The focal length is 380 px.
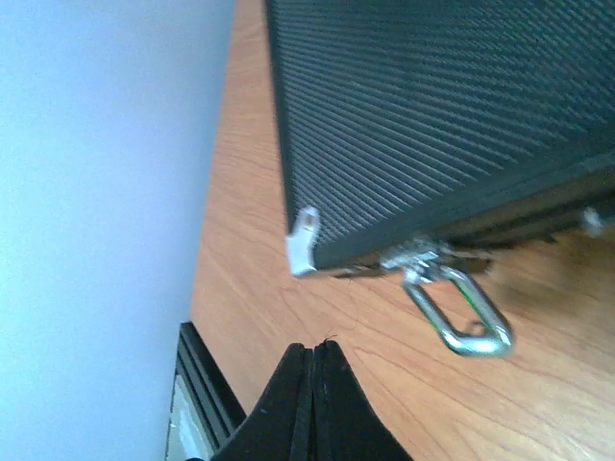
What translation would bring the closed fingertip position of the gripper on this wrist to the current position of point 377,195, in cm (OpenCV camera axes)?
(1.8, -4.3, 1.0)

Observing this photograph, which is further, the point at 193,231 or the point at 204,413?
the point at 193,231

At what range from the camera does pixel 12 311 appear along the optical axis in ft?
1.30

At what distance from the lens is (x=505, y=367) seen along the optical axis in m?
0.13

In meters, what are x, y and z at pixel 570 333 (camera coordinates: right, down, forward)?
(0.082, 0.033, 0.117)

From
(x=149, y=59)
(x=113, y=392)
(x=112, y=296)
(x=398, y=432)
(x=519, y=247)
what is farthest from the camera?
(x=113, y=392)

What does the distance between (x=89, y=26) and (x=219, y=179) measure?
0.628ft

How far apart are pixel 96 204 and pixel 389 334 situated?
36.3 centimetres

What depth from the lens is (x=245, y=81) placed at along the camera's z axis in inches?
13.79

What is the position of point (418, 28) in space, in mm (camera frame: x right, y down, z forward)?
(29, -53, 98)

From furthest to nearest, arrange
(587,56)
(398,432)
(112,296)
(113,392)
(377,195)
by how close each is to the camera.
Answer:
(113,392), (112,296), (398,432), (377,195), (587,56)

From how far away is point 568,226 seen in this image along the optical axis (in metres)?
0.11

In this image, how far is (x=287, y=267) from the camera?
0.876ft

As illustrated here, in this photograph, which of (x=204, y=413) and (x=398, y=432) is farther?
(x=204, y=413)

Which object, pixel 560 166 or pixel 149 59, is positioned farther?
pixel 149 59

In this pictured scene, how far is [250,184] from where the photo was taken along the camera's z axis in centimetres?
32.7

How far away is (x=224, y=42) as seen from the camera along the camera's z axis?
429 millimetres

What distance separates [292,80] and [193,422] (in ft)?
1.37

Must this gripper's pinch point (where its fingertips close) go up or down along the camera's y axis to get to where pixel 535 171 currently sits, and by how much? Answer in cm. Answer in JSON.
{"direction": "up", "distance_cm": 4.5}

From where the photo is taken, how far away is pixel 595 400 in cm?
11.1

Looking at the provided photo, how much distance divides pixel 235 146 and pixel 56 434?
1.378 feet

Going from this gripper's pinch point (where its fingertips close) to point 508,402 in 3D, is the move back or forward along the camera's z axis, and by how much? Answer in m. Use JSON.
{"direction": "forward", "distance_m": 0.036}

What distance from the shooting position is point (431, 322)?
0.404 ft

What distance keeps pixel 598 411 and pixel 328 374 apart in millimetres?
94

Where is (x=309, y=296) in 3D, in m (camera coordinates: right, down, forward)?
(0.001, 0.042, 0.241)

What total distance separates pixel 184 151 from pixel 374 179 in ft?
1.24

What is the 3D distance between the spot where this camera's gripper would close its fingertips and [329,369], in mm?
22
